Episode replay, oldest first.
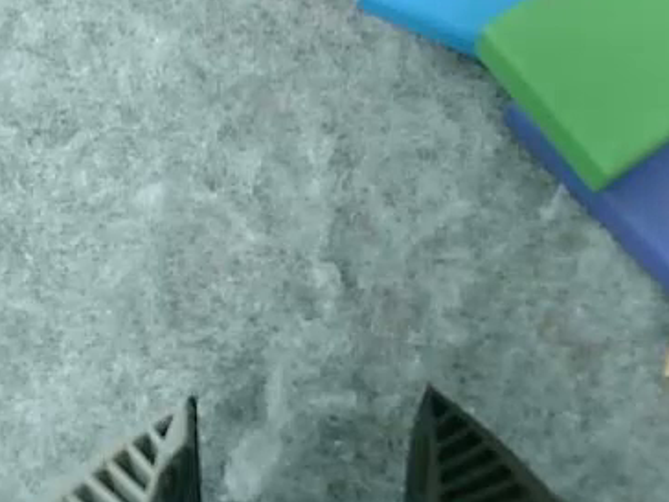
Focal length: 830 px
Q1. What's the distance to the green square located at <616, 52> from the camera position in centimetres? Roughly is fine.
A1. 15 centimetres

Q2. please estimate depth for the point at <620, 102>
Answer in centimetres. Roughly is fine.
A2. 15 centimetres

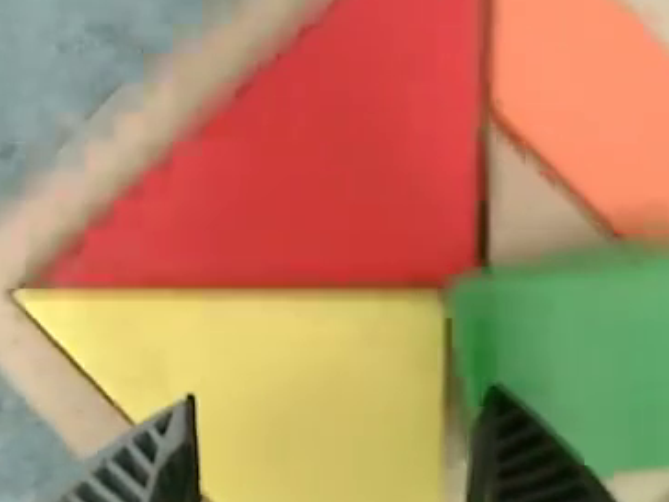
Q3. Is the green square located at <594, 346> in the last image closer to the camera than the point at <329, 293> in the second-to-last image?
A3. Yes

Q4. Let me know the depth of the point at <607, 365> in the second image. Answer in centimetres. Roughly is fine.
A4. 13 centimetres

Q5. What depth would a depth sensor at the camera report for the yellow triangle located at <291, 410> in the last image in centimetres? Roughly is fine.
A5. 13 centimetres

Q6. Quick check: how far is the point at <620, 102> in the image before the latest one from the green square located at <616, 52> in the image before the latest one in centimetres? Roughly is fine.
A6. 1 centimetre

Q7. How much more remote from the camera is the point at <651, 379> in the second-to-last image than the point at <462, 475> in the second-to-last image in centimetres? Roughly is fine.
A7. 4 centimetres

